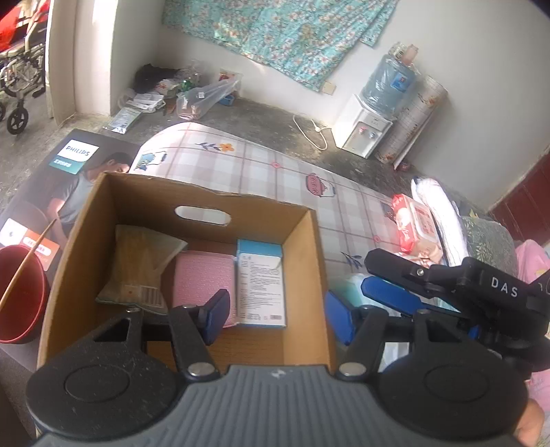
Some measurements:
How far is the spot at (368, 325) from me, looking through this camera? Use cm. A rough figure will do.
Depth: 8 cm.
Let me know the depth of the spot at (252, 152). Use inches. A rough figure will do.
Its depth is about 22 in.
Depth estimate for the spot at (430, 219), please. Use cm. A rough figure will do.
Approximately 58 cm.
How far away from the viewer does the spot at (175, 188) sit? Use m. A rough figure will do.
Its depth is about 0.30 m.
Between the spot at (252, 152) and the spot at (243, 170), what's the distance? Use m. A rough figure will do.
Roughly 0.07 m.
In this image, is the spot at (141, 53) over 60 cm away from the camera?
yep
